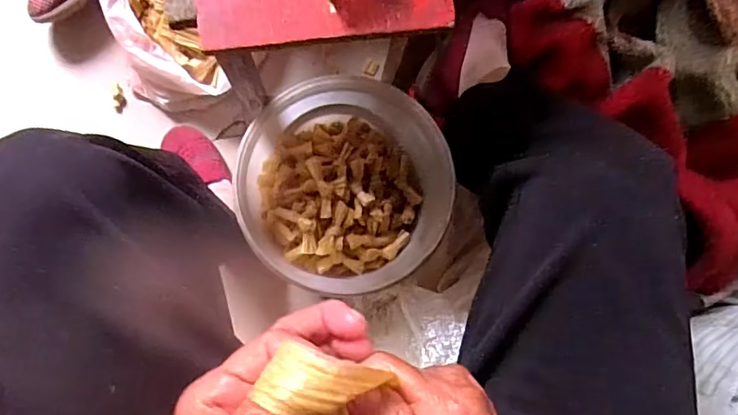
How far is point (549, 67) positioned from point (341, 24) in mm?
430

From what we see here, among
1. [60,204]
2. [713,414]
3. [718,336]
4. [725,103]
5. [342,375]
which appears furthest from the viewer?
[725,103]

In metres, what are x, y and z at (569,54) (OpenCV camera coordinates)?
(0.253, -0.194, 0.688)

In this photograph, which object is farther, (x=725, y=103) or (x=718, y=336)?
(x=725, y=103)

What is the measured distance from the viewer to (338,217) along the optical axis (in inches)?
25.48

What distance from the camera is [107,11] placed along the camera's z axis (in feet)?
2.34

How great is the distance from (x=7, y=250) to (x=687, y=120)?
742 mm

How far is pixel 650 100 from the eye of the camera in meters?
0.66

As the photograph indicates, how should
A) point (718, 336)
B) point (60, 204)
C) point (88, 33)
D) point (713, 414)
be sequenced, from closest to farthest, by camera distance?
1. point (60, 204)
2. point (713, 414)
3. point (718, 336)
4. point (88, 33)

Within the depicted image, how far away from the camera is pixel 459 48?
717 mm

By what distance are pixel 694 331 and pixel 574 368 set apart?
1.224 ft

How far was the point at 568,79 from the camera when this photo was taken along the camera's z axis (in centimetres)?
70.1

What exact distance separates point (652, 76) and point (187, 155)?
0.61 metres

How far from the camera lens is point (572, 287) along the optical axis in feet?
1.13

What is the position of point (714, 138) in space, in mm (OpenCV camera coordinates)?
(422, -83, 673)

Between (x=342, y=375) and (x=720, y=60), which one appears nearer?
(x=342, y=375)

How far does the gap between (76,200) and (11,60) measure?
159.4 cm

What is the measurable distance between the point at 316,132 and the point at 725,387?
20.79 inches

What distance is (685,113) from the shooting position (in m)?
0.69

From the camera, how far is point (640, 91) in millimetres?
672

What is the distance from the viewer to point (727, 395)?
0.53 m

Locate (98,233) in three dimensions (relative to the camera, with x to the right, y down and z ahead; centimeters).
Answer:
(-15.4, 1.5, 28.7)

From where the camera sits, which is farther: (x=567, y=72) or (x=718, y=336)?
(x=567, y=72)
